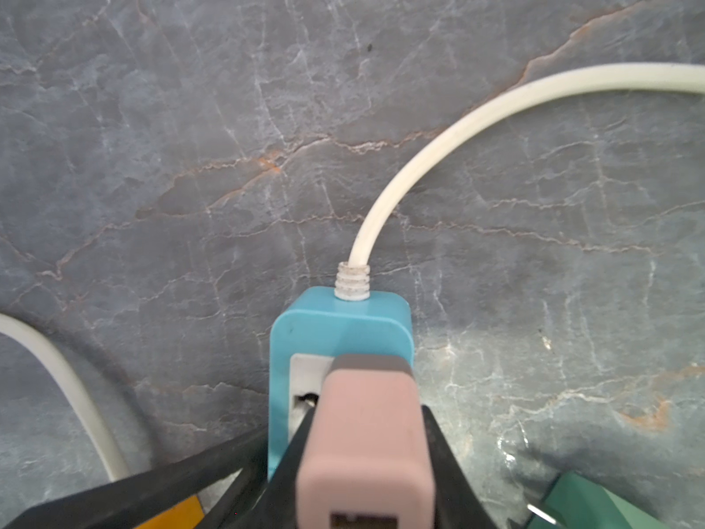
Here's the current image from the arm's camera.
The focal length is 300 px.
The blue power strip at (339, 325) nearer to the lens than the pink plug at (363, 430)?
No.

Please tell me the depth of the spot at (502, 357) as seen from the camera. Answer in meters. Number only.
0.121

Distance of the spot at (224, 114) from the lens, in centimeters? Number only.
12.8

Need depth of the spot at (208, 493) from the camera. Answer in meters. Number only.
0.158

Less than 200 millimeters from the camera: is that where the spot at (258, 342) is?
Yes.

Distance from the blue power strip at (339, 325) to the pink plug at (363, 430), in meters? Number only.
0.038

